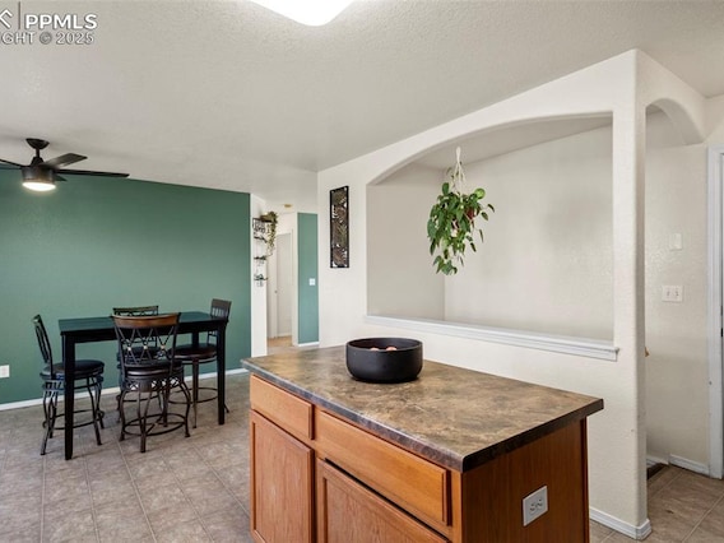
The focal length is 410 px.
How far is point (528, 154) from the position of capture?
3.59 m

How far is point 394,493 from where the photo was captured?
3.81 ft

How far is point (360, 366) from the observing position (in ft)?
5.16

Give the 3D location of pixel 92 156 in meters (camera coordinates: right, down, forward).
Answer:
(-2.51, -1.07, 3.75)

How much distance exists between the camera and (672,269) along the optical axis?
111 inches

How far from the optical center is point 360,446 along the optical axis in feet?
4.19

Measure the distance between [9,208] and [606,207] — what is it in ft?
17.6

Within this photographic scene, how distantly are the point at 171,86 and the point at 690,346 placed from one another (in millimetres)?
3618

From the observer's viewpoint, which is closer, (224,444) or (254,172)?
(224,444)

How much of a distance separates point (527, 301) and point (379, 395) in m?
2.55

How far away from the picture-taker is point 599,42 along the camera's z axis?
2.05 m

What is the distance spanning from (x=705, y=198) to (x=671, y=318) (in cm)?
79

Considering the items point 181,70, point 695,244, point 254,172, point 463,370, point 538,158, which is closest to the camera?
point 463,370

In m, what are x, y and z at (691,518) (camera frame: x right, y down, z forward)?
(1.73, 1.30, 2.25)

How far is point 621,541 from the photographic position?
6.80 feet

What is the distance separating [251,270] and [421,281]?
247 centimetres

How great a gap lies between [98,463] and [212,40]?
2.83 metres

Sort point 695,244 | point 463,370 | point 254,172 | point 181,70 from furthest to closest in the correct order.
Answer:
point 254,172 > point 695,244 > point 181,70 > point 463,370

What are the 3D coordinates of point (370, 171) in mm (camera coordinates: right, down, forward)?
(71, -918, 3801)

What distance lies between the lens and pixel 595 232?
3.12 m

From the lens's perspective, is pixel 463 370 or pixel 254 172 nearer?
pixel 463 370

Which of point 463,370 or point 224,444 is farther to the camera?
point 224,444

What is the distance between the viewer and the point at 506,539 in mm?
1101
